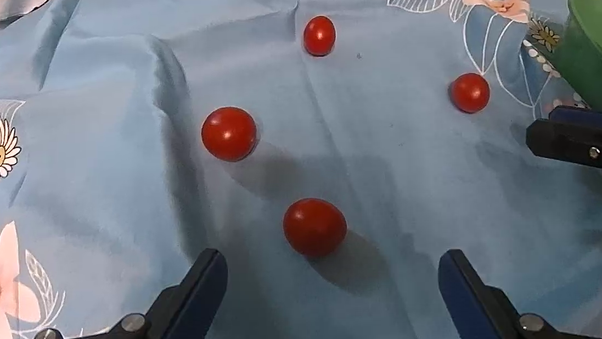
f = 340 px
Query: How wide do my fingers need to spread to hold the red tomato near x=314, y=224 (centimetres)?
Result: 3.0 cm
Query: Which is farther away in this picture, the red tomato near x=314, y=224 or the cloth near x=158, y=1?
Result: the cloth
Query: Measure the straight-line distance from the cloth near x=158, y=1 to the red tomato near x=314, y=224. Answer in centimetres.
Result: 27.7 cm
